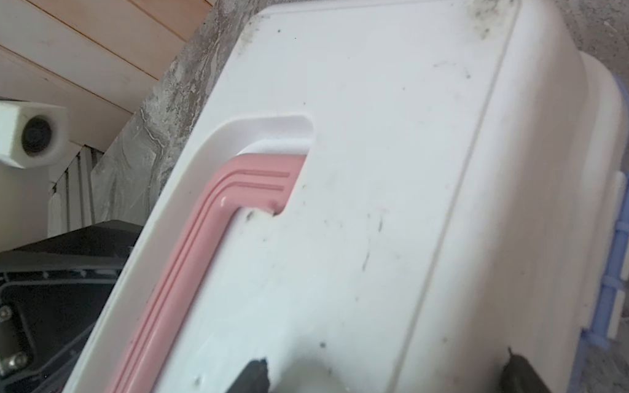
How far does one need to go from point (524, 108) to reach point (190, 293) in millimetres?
115

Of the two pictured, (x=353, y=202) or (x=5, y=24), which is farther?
(x=5, y=24)

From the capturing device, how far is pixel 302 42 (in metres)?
0.144

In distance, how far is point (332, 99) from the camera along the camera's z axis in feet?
0.405

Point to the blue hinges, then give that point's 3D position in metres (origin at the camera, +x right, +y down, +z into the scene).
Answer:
(622, 246), at (0.086, 0.013, 0.105)

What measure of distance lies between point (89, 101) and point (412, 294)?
2.230 ft

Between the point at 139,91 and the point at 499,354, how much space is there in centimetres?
68.4

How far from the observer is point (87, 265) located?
213mm

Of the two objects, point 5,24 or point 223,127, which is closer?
point 223,127

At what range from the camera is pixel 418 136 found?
0.098 m

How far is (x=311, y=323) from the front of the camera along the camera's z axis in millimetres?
101

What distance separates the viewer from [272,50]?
0.509 feet

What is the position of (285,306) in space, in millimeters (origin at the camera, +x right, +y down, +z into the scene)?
(-6, 25, 108)

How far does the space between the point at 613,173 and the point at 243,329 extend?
10.9cm

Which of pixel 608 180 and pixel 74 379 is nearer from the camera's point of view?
pixel 608 180

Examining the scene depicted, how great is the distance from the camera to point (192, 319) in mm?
140

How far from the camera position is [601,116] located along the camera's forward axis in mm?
102

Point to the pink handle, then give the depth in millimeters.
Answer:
(263, 178), 135 millimeters

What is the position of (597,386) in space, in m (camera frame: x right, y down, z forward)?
(0.114, 0.071, 0.157)
